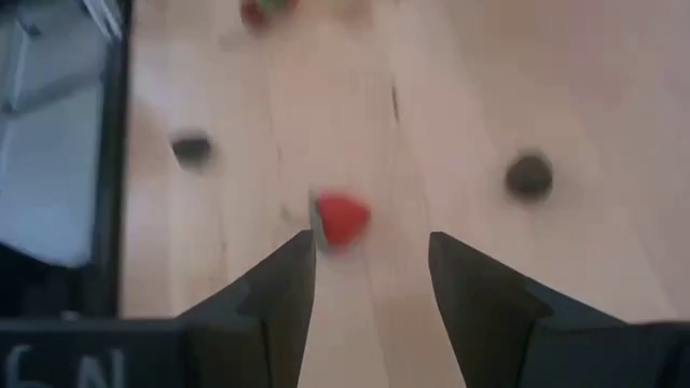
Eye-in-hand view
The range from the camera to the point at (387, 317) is one hundred ninety-five millimetres.
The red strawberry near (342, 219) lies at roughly two hundred two millimetres from the camera.
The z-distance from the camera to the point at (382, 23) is two hundred sixty-four millimetres.
